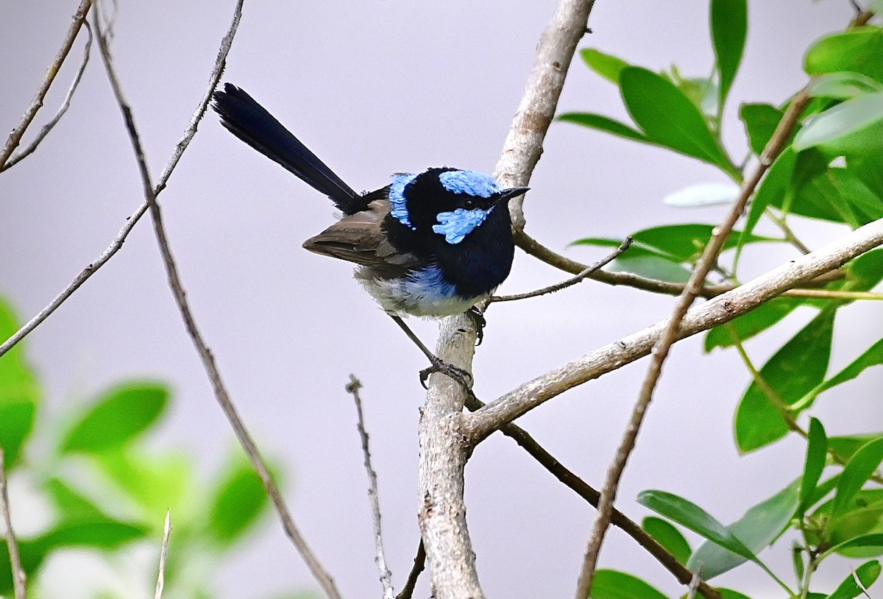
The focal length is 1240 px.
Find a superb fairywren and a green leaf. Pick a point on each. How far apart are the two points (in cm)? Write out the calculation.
Superb fairywren: at (397, 226), depth ≈ 41.0 cm
Green leaf: at (785, 383), depth ≈ 37.6 cm
Gap in the image plane ≈ 12.8 cm
Depth gap = 41.0 - 37.6 = 3.4 cm
Distance = sqrt(gap in the image plane^2 + depth gap^2) = sqrt(12.8^2 + 3.4^2) = 13.2 cm
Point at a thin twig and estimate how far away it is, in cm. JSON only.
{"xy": [569, 281], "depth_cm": 34.7}
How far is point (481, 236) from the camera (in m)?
0.398
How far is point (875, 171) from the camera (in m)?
0.339
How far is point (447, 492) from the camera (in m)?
0.297
